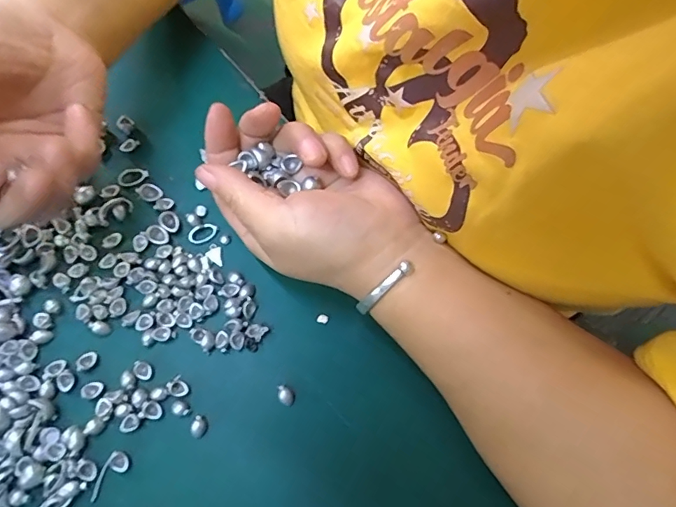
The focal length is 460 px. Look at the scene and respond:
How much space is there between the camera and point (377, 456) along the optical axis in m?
0.221

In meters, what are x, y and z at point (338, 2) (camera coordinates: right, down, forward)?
(0.000, -0.121, 0.220)

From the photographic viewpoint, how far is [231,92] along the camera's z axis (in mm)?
306

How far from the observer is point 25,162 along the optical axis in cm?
21.9

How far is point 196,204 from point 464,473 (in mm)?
204

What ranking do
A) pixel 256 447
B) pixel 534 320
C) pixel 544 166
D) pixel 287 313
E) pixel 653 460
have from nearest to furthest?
pixel 544 166 → pixel 653 460 → pixel 534 320 → pixel 256 447 → pixel 287 313

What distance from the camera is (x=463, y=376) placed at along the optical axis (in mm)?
201

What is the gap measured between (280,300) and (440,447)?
0.111 metres

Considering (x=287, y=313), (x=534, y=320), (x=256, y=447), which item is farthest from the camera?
(x=287, y=313)

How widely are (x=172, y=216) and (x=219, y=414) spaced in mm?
115

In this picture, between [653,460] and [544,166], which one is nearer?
[544,166]

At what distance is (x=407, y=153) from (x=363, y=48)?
0.051 m

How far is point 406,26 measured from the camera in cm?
18.2

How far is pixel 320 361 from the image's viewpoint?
242 millimetres

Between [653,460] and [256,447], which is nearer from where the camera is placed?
[653,460]

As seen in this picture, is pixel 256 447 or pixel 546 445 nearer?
pixel 546 445

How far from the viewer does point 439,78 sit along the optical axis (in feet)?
0.642

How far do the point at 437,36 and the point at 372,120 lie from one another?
0.213ft

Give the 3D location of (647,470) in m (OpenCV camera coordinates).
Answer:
(0.117, 0.082, 0.172)

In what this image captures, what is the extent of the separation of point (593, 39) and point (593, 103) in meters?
0.028

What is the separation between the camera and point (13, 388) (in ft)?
0.747

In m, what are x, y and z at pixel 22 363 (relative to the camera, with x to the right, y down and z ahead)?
(-0.161, 0.056, 0.234)

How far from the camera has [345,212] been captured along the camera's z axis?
0.208 m
